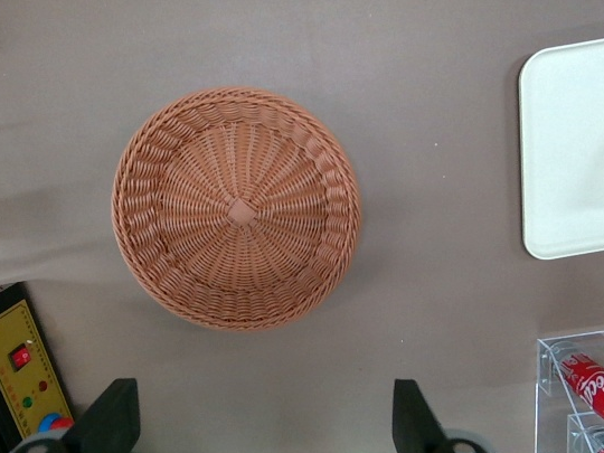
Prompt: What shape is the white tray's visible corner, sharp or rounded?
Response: Rounded

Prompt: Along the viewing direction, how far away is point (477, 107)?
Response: The distance between the camera and point (477, 107) comes out to 544 mm.

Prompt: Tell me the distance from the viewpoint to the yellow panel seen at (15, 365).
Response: The photo places the yellow panel seen at (15, 365) at a depth of 528 mm.

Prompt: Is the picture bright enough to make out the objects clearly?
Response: Yes, it's evenly lit and clear

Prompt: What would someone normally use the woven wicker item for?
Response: Holding or serving things

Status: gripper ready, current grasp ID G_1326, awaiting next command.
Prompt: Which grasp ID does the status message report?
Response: The reported grasp ID is G_1326.

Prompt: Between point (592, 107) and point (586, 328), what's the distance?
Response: In the real scene, point (592, 107) and point (586, 328) are separated by 306 mm, point to point.

